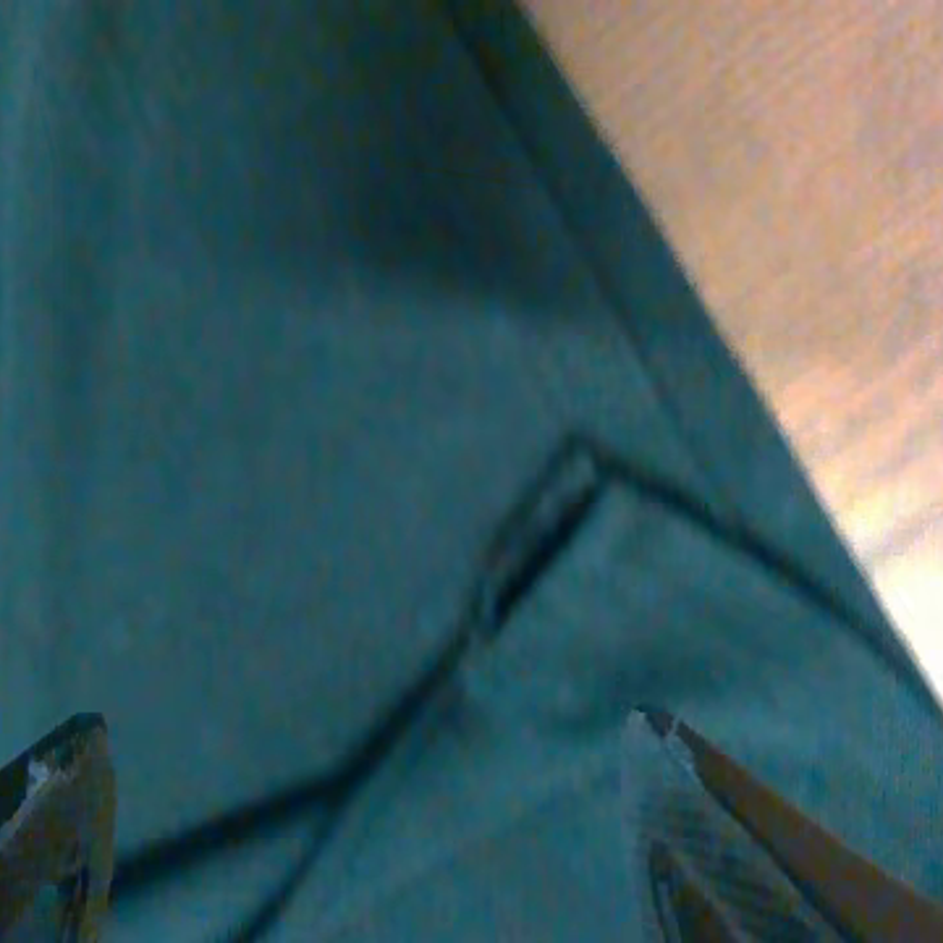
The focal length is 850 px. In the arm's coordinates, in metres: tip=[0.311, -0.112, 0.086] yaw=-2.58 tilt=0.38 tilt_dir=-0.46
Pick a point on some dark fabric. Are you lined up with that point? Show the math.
Dark fabric: pixel (58, 409)
Spot straight below the gripper: (451, 576)
Error right in the image ≈ -0.096 m
Error up in the image ≈ 0.035 m
Image right, in the arm's axes = (cos(yaw), sin(yaw)) = (cos(-2.58), sin(-2.58)) = (-0.846, -0.533)
Image up, in the arm's axes = (-sin(yaw), cos(yaw)) = (0.533, -0.846)
Move = error right × image right + error up × image up = -0.096 × (-0.846, -0.533) + 0.035 × (0.533, -0.846) = (0.100, 0.022) m
Goal = tip + move = (0.311, -0.112) + (0.100, 0.022) = (0.411, -0.090) m
Length of the move = √(0.100² + 0.022²) = 0.102 m
Lined up (within 0.02 m)? 0.102 ≥ 0.02, so no
